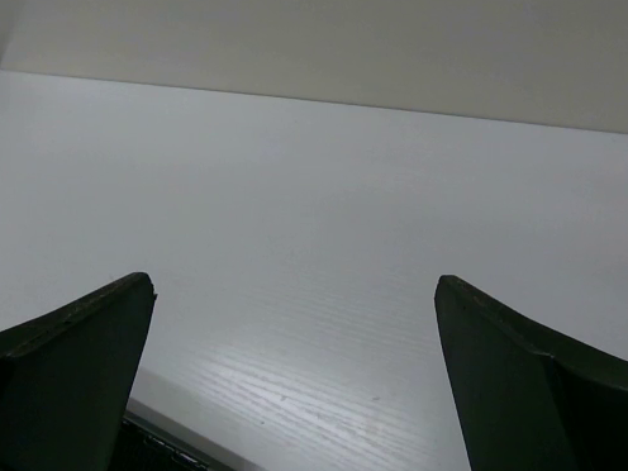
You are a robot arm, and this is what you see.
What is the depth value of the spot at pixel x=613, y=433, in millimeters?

62 mm.

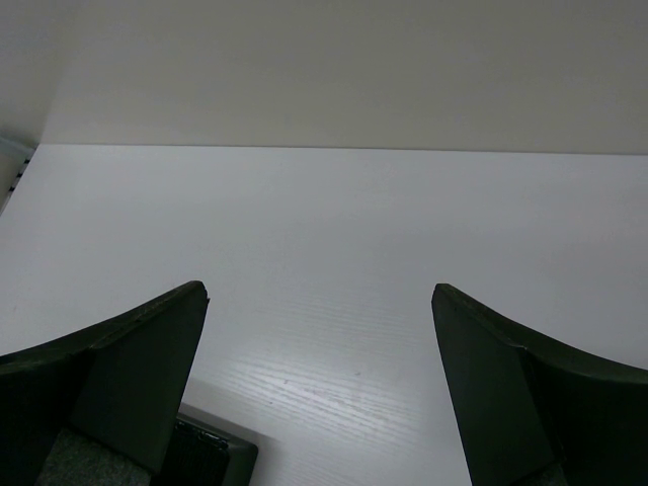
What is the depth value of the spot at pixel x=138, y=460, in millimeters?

100 mm.

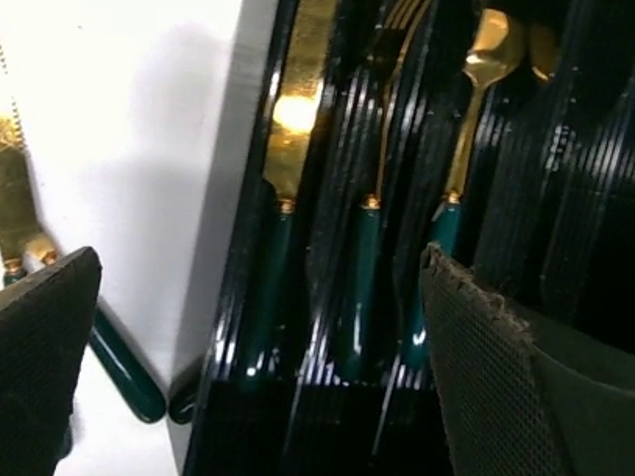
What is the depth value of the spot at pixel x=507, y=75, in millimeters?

278 mm.

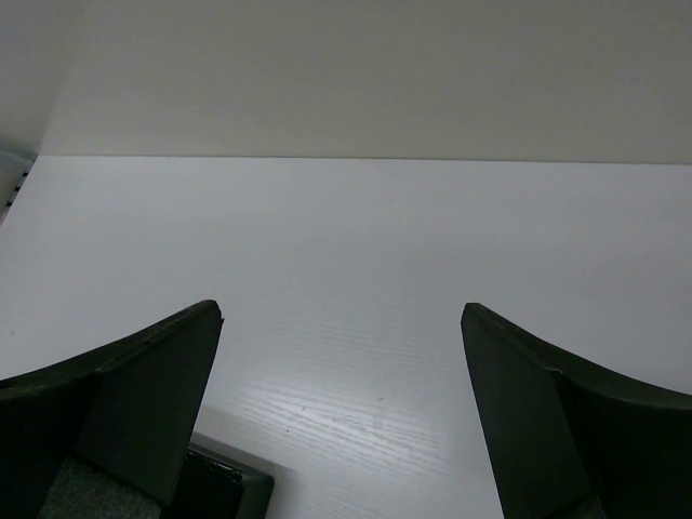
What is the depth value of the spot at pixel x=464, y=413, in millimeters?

339 mm.

